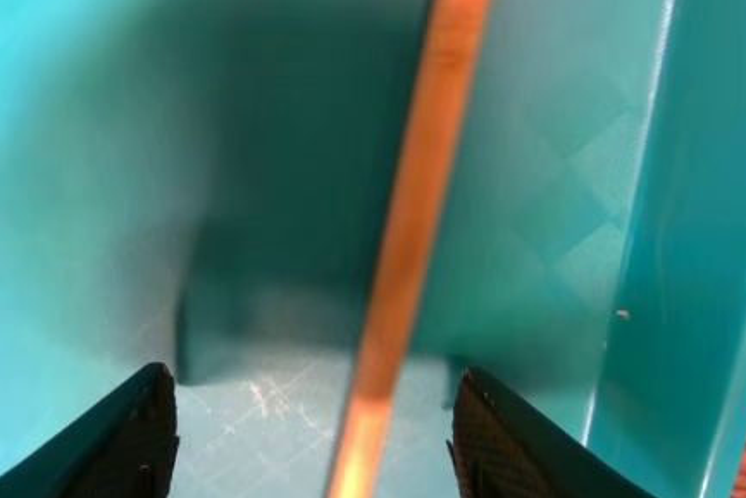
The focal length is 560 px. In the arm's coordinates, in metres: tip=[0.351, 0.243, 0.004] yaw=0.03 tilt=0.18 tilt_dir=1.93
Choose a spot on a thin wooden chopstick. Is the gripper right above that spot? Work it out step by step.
Thin wooden chopstick: pixel (429, 176)
Spot straight below the gripper: (312, 377)
Gap right in the image ≈ 0.018 m
Gap up in the image ≈ 0.037 m
Image right, in the arm's axes = (cos(yaw), sin(yaw)) = (cos(0.03), sin(0.03)) = (1.000, 0.030)
Image up, in the arm's axes = (-sin(yaw), cos(yaw)) = (-0.030, 1.000)
Move = gap right × image right + gap up × image up = 0.018 × (1.000, 0.030) + 0.037 × (-0.030, 1.000) = (0.017, 0.038) m
Target = tip + move = (0.351, 0.243) + (0.017, 0.038) = (0.368, 0.281) m
Length of the move = √(0.017² + 0.038²) = 0.042 m
Lined up (within 0.02 m)? 0.042 ≥ 0.02, so no
